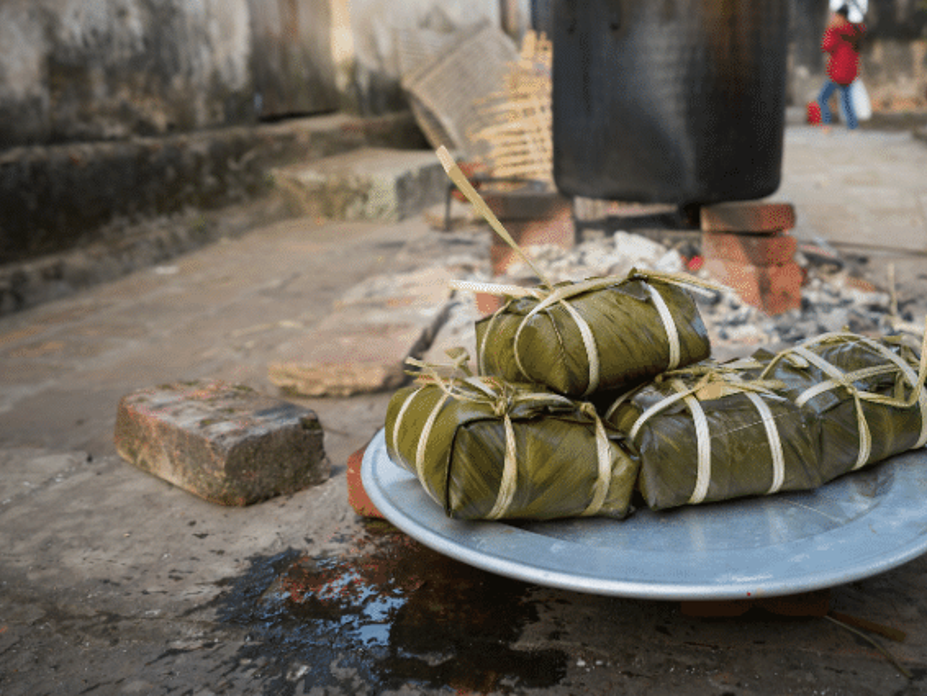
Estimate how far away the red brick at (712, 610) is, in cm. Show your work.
Edges: (680, 610), (751, 609)
Actual span ≈ 12.9 cm
Span in the image = √((751 − 680)² + (610 − 609)²) = 71 px
Focal length ≈ 820 px
Distance = focal length × actual span / span in the image = 820 × 12.9 / 71 = 149.0 cm
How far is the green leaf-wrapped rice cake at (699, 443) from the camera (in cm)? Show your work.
Edges: (625, 445), (808, 419)
Actual span ≈ 33.3 cm
Span in the image = √((808 − 625)² + (445 − 419)²) = 185 px
Distance = focal length × actual span / span in the image = 820 × 33.3 / 185 = 147.6 cm
